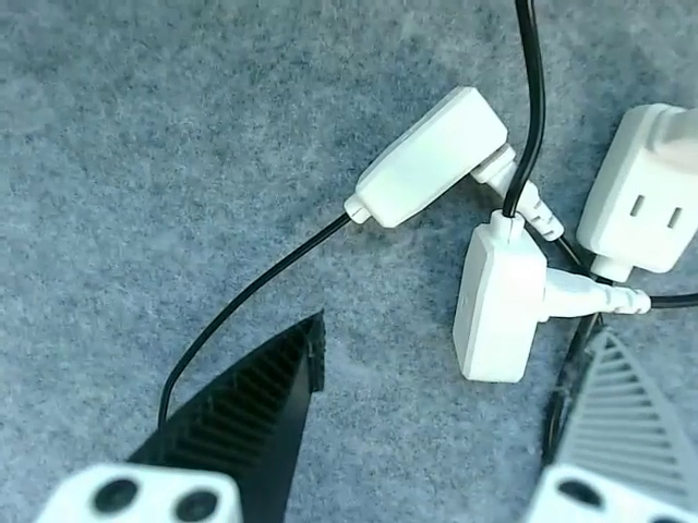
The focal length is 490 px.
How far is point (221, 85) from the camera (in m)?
0.19
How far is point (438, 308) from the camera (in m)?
0.20
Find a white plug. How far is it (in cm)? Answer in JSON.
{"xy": [432, 158], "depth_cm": 15.6}
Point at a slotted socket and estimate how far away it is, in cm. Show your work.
Position in the image: (644, 190)
Edge pixels: (636, 107), (636, 267)
Size in the image = 267 - 107 = 160 px
True size ~ 5.3 cm
Depth = focal length * true size / size in the image = 490 * 5.3 / 160 = 16.2 cm
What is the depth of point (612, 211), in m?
0.16
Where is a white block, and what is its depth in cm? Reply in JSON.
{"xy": [500, 300], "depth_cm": 15.8}
